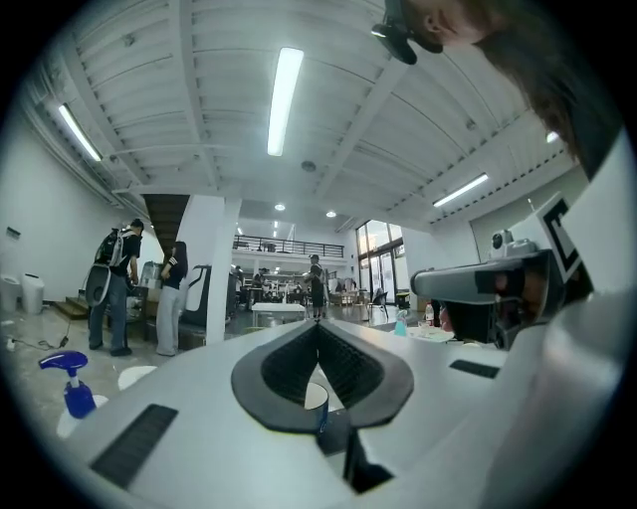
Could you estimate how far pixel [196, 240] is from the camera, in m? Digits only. 2.22
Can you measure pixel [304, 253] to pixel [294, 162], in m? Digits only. 3.57
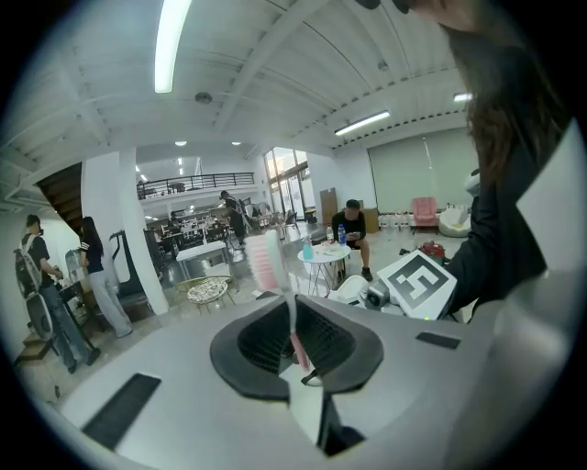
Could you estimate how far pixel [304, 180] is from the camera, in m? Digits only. 5.74
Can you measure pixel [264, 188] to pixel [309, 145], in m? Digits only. 2.71
